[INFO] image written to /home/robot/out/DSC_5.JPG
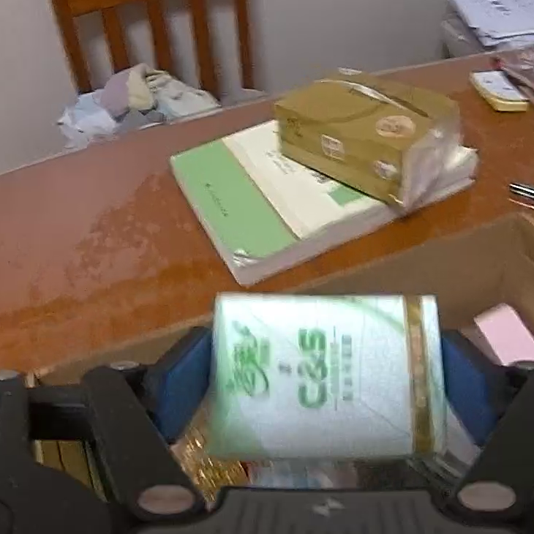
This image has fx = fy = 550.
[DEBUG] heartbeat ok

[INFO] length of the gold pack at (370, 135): 0.144 meters
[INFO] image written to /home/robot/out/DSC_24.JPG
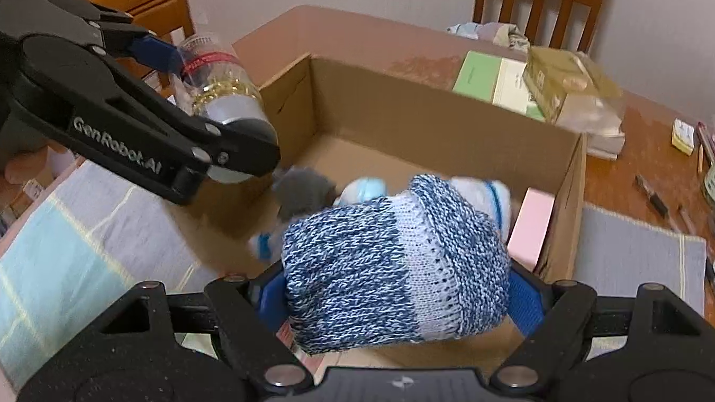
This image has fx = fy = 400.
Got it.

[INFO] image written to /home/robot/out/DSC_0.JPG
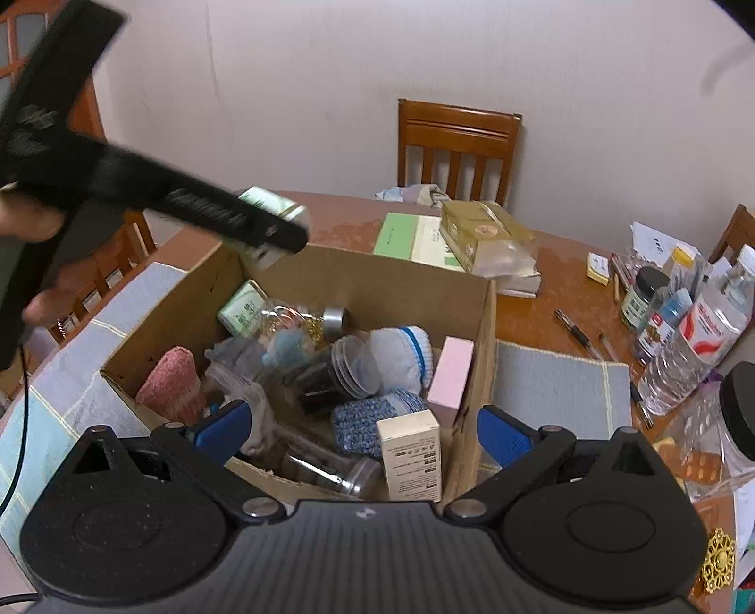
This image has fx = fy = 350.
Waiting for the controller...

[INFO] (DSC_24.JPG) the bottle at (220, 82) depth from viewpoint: 0.178 meters
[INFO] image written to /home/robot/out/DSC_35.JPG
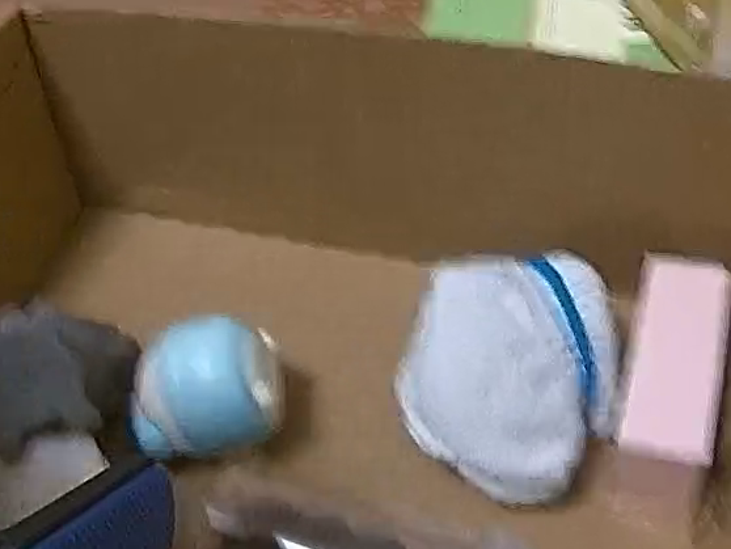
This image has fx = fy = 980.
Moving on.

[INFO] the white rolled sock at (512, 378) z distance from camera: 0.304 meters
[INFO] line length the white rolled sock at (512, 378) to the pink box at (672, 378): 0.050 meters
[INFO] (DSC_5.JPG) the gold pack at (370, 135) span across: 0.094 meters
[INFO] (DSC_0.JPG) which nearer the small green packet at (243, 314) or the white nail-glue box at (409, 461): the white nail-glue box
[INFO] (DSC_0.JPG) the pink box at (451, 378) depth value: 0.309 meters
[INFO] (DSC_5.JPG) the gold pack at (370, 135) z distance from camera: 0.410 meters
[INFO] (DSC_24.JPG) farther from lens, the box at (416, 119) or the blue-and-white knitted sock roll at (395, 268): the box
